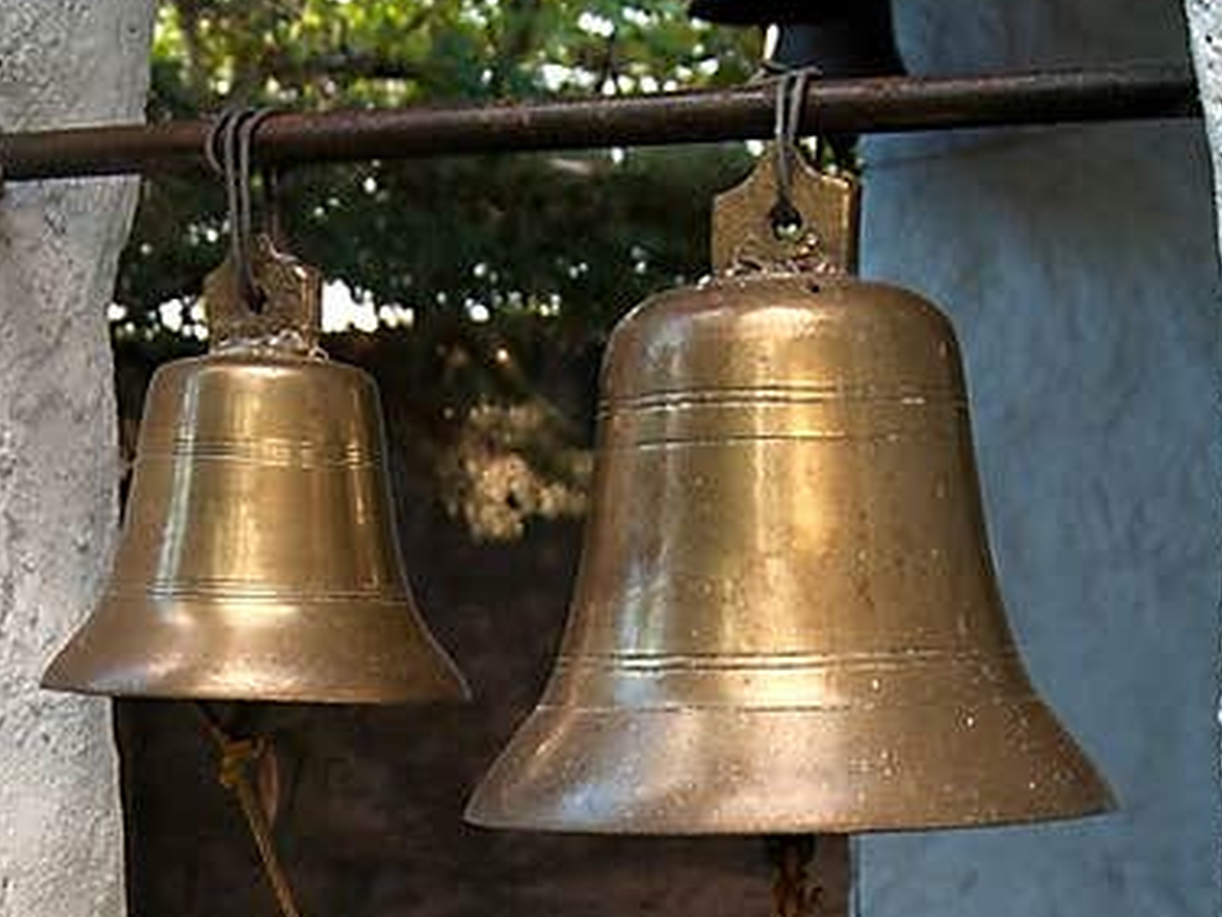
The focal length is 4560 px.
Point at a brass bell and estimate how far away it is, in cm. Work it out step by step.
Position in the image: (791, 560)
Endpoints: (781, 144), (791, 834)
Apparent size = √((791 − 781)² + (834 − 144)²) = 690 px
Real size ≈ 30.6 cm
Distance from the camera = focal length × real size ÷ apparent size = 4560 × 30.6 ÷ 690 = 202.2 cm
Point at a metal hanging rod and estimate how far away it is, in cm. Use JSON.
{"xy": [602, 118], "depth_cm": 201.0}
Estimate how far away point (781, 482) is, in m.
2.020
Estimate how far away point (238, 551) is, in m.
2.170
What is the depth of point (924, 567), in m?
2.037
